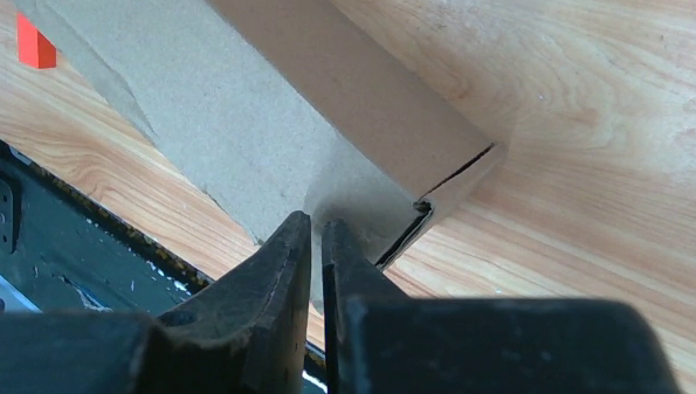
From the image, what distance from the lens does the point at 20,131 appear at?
39.0 centimetres

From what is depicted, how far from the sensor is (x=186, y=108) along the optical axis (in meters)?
0.161

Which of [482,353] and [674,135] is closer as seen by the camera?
[482,353]

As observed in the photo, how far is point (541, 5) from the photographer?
0.620 ft

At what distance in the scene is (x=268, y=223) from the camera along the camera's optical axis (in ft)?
0.517

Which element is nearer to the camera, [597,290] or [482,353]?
[482,353]

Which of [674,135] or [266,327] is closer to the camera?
[266,327]

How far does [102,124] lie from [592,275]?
30.8 centimetres

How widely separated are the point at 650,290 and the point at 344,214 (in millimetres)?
134

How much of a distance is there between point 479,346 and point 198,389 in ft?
0.095

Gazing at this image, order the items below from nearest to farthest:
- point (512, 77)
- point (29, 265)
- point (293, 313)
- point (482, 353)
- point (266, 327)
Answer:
point (482, 353) < point (266, 327) < point (293, 313) < point (512, 77) < point (29, 265)

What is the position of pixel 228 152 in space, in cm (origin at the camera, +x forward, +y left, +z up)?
(15.8, 3.8, 1.4)

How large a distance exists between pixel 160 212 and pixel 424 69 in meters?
0.204

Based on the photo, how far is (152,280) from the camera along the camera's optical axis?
1.161ft

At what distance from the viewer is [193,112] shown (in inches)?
6.30

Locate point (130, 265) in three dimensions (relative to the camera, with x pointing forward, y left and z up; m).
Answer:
(0.363, 0.158, -0.050)

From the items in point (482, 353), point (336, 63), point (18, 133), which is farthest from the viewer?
point (18, 133)

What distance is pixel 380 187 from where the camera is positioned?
140mm

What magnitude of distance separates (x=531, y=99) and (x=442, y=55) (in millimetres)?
41

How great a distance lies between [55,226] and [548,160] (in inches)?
14.65

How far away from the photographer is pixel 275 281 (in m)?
0.095

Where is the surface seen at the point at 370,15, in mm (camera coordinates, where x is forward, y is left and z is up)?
(223, -10, 82)

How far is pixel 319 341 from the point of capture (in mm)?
291
